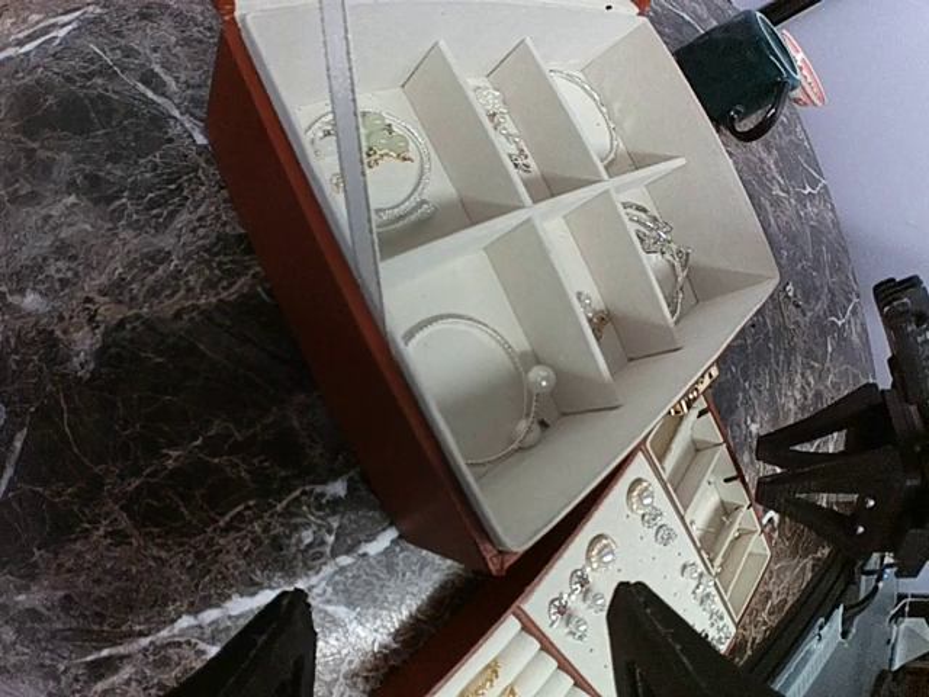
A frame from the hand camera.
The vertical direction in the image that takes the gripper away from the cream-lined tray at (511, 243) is down.
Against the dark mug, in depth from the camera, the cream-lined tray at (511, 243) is closer.
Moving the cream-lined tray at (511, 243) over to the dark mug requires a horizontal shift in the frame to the right.
